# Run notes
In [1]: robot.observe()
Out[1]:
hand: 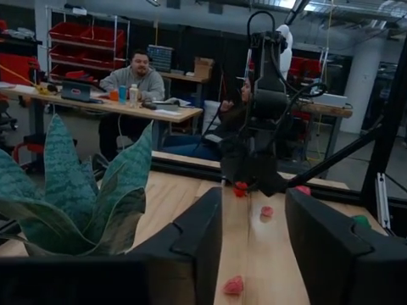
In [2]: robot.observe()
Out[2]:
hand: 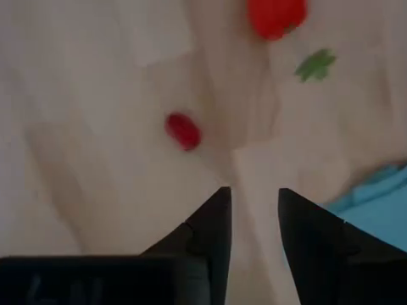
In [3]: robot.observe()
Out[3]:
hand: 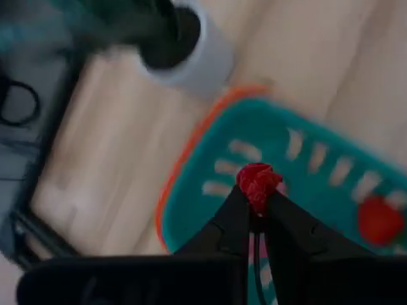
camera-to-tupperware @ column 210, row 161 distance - 0.9 ft
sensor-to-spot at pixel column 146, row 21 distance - 0.7 ft
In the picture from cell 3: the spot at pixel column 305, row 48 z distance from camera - 1.0 ft
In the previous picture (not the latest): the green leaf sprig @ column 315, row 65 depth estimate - 0.7 ft
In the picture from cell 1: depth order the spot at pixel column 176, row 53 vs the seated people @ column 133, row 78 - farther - the spot at pixel column 176, row 53
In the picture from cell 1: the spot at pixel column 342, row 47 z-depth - 15.5 ft
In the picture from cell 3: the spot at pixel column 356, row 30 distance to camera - 0.9 ft
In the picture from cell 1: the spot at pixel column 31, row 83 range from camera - 8.7 ft
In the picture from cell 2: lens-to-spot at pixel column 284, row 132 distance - 0.7 ft
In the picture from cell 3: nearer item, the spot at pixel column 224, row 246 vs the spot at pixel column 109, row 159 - the spot at pixel column 224, row 246
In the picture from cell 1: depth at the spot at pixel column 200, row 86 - 15.7 ft
